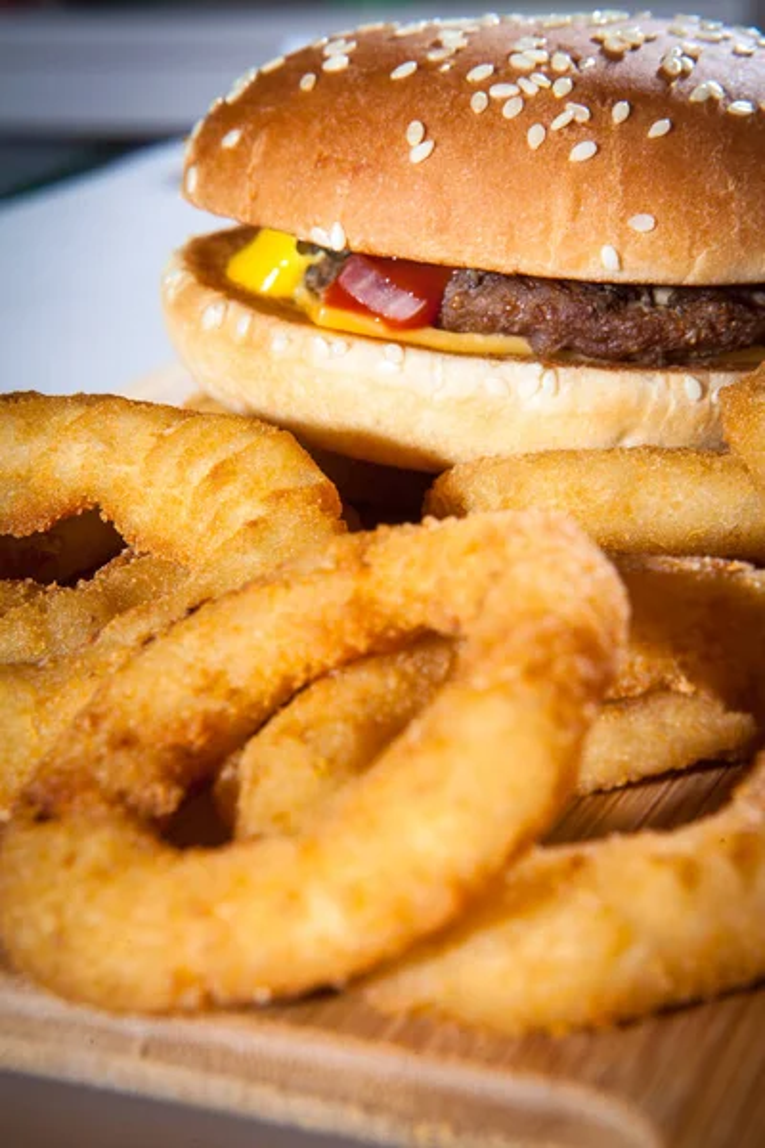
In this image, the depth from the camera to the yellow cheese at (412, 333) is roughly 313mm.
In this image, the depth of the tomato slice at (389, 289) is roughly 315mm.
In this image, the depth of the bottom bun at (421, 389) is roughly 307mm.
